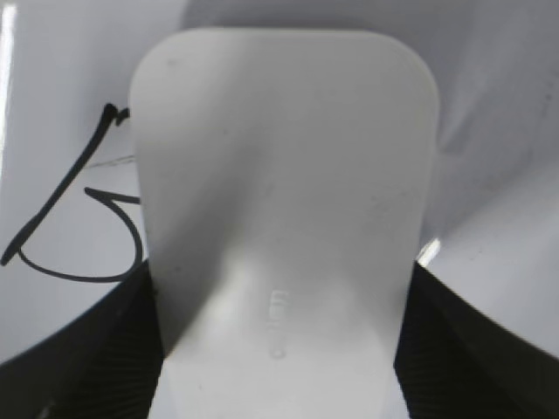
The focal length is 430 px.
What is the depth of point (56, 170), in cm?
14.4
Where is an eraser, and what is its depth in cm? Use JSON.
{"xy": [284, 201], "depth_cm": 9.8}
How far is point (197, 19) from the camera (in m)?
0.12
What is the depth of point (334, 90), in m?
0.09
